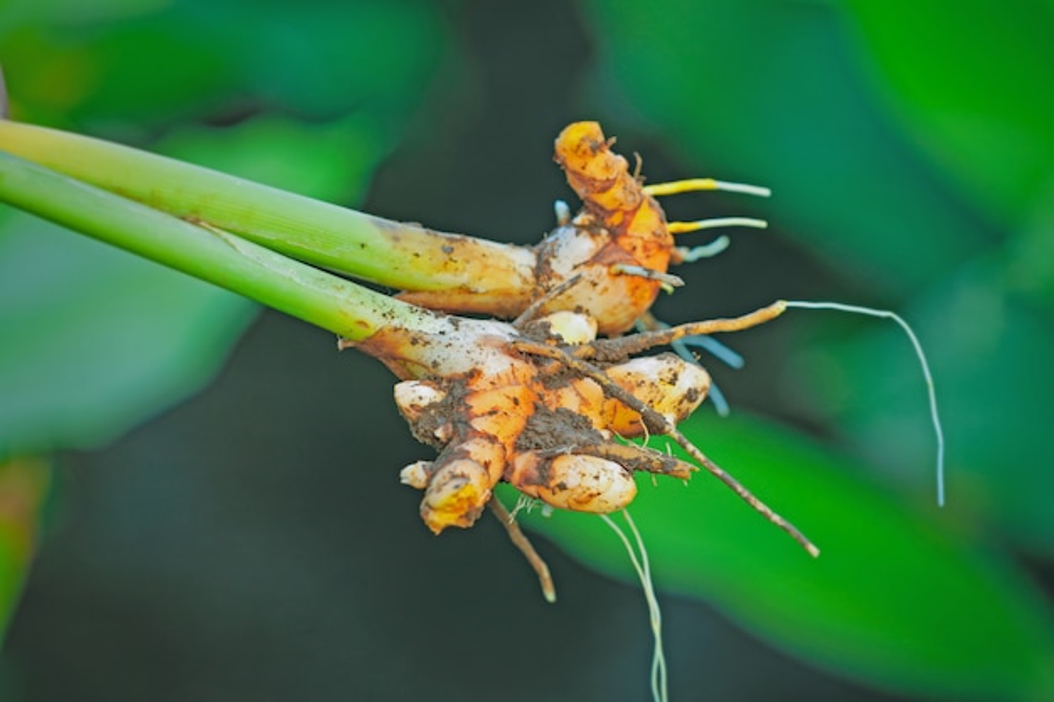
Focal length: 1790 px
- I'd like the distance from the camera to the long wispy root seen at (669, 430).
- approx. 46.4 cm
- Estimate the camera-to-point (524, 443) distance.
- approx. 46.2 cm
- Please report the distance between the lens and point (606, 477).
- approx. 44.7 cm
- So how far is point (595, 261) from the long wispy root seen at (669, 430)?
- approx. 5.5 cm
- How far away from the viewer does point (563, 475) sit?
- approx. 44.8 cm
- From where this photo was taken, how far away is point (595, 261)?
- approx. 48.9 cm
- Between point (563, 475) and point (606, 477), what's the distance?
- approx. 1.1 cm
